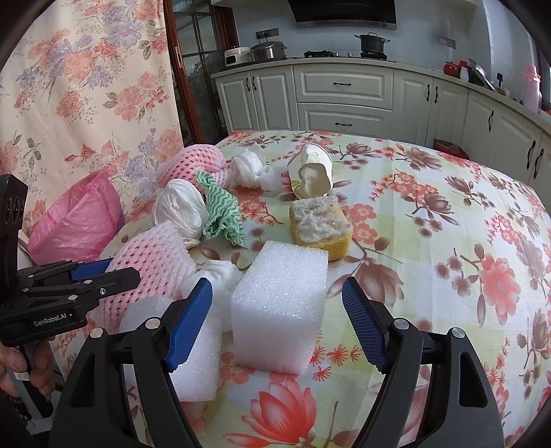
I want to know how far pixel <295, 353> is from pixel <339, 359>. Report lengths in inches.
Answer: 1.6
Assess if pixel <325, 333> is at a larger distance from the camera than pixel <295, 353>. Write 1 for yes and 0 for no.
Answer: 1
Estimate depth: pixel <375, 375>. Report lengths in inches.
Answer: 4.4
